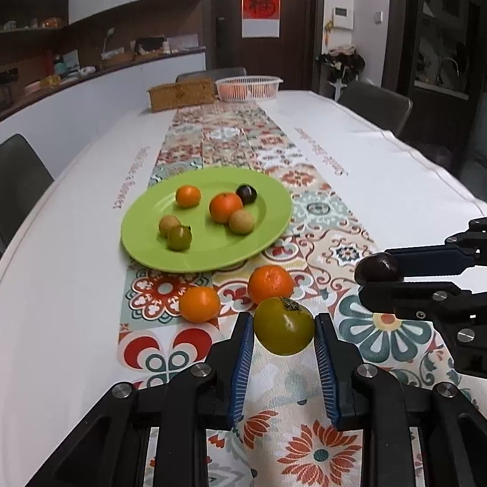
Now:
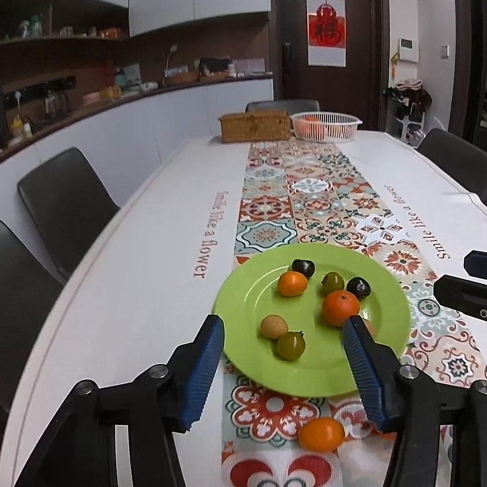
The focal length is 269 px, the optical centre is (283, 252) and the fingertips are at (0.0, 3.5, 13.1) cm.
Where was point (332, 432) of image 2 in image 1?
[207, 298]
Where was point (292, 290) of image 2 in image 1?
[186, 199]
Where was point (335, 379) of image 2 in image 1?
[215, 258]
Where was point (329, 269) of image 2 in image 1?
[224, 186]
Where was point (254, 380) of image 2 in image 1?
[146, 264]
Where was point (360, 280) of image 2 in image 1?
[248, 186]
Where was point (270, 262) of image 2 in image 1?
[173, 185]
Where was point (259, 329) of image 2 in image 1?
[158, 231]
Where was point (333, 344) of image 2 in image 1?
[219, 237]
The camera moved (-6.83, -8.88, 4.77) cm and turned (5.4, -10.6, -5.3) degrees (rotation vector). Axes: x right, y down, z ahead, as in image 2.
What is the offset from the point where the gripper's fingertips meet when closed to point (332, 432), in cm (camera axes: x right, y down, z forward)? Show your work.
Match in image 1: (207, 298)
Lens distortion: too large to triangulate
Estimated depth ≈ 17.5 cm
Right of the camera ≈ 3.9 cm
Down from the camera ≈ 14.3 cm
From the fingertips = (right, down, depth) - fingertips = (3.9, 14.3, 17.5) - (0.0, 3.5, 13.1) = (3.9, 10.8, 4.4) cm
Is that point where the fingertips would close? no
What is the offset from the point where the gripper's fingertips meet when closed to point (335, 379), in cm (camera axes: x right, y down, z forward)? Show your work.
Match in image 1: (215, 258)
Lens distortion: too large to triangulate
Estimated depth ≈ 22.1 cm
Right of the camera ≈ 4.7 cm
Down from the camera ≈ 11.5 cm
From the fingertips = (right, down, depth) - fingertips = (4.7, 11.5, 22.1) - (0.0, 3.5, 13.1) = (4.7, 8.0, 9.0) cm
Is that point where the fingertips would close? no
